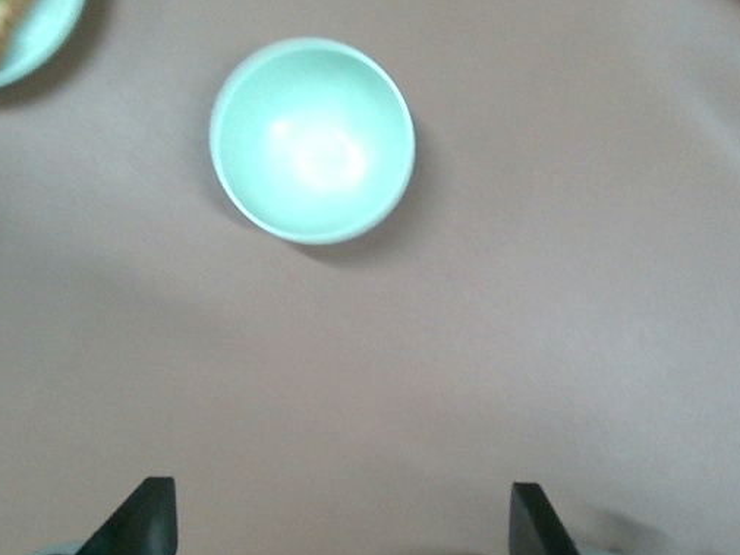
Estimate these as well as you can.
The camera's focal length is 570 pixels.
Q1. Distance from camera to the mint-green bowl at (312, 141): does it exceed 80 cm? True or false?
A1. False

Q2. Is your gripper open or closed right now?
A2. Open

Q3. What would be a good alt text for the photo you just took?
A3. An overhead view of a round mint-green bowl on a plain greyish surface, with dark gripper fingers at the bottom edge.

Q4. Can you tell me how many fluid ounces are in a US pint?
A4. 16 US fluid ounces

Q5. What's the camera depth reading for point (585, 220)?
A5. The depth is 44.6 cm.

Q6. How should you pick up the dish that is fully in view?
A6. Grip it gently by the rim.

